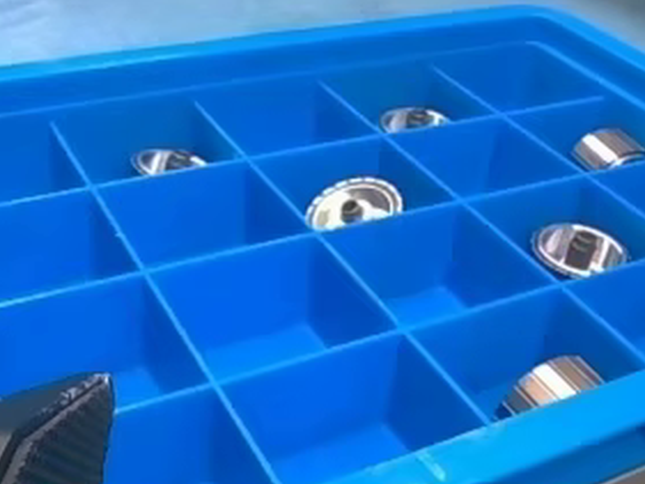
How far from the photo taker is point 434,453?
0.676 feet

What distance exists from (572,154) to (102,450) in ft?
1.122

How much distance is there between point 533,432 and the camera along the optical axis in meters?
0.217

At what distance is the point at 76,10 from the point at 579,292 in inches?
15.05

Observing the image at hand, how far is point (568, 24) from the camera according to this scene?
0.434 m

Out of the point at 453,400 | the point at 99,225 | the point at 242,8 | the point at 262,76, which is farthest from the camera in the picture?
the point at 242,8

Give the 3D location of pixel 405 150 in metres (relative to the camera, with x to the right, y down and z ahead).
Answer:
(0.033, -0.037, 0.370)

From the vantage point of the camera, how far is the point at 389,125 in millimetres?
400

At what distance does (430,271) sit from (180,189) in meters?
0.096

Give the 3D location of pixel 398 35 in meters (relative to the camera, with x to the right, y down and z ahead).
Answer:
(0.033, -0.091, 0.408)

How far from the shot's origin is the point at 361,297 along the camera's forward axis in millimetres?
286

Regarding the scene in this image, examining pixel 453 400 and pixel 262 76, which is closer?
pixel 453 400

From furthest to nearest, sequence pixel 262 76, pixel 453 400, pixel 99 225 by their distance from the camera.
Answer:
pixel 262 76 > pixel 99 225 > pixel 453 400

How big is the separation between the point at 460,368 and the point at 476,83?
0.640 ft

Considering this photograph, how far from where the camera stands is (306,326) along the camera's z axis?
0.313 meters

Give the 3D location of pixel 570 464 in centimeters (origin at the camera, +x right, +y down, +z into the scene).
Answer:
(6.0, 5.4, 21.7)

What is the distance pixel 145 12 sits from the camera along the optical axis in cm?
56.2

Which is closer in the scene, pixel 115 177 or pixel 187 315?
pixel 187 315

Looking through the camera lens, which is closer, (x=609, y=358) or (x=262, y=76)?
(x=609, y=358)

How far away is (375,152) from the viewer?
36.3cm

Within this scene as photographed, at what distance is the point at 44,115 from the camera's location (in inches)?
13.06

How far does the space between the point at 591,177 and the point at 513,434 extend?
17.8 cm

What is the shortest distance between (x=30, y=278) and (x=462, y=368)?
0.147 meters
